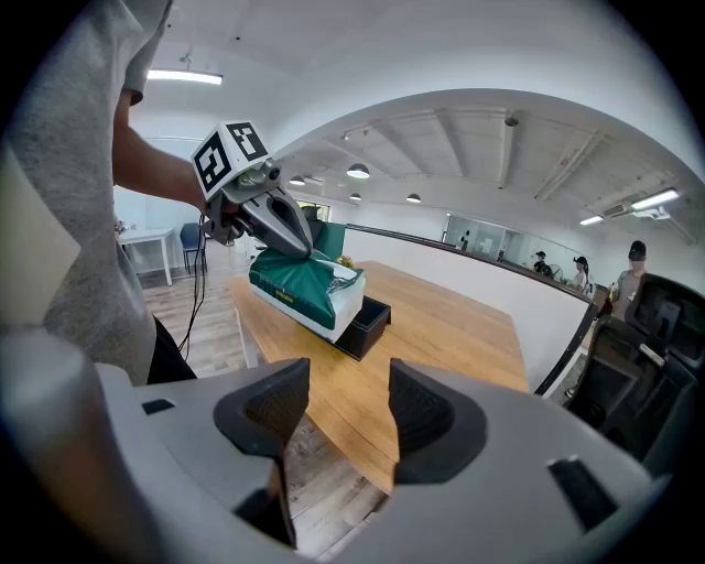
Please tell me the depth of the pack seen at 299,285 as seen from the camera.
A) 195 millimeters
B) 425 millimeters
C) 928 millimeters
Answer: A
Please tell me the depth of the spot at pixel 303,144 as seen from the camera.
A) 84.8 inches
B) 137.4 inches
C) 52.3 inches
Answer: A
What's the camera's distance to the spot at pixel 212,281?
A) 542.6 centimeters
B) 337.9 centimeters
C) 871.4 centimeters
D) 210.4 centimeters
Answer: D
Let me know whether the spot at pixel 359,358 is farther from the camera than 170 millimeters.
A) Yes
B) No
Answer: A
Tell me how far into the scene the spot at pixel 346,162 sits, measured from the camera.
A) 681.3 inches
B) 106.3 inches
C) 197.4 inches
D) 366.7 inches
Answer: C
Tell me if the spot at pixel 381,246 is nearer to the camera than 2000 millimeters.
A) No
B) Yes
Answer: B
